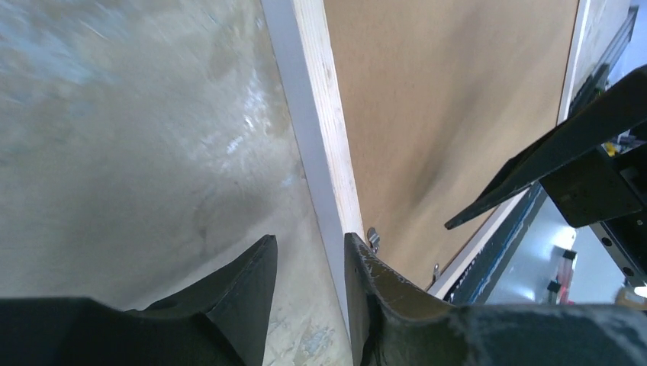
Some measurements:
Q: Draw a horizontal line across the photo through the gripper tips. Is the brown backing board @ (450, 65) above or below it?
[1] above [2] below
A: 1
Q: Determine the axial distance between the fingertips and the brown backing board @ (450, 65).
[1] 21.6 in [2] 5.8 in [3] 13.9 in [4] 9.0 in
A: 2
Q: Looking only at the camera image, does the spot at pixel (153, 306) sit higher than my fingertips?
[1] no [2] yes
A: 1
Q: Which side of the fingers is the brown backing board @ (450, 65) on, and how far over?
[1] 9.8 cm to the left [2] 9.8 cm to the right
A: 2
